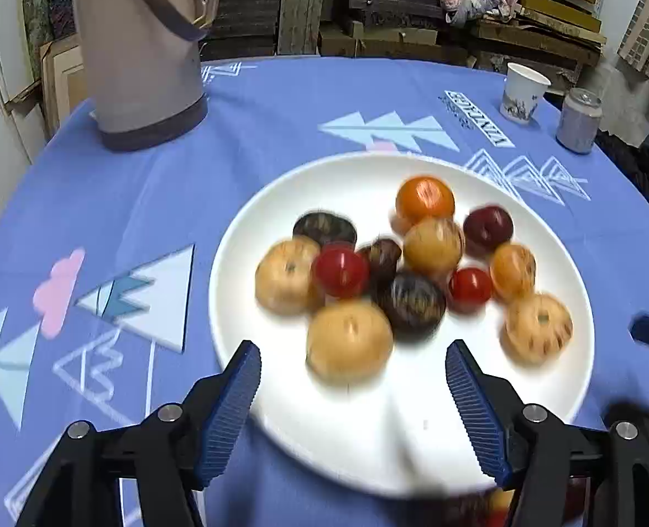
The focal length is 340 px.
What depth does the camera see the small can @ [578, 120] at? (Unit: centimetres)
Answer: 35.7cm, roughly.
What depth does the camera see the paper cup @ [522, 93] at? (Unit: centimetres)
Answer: 39.6cm, roughly.
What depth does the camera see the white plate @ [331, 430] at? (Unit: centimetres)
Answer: 16.1cm, roughly.
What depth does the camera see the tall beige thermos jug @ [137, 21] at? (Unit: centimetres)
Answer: 24.3cm, roughly.
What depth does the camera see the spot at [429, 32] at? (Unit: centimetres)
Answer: 109.5cm, roughly.
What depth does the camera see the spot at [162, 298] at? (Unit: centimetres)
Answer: 22.6cm, roughly.
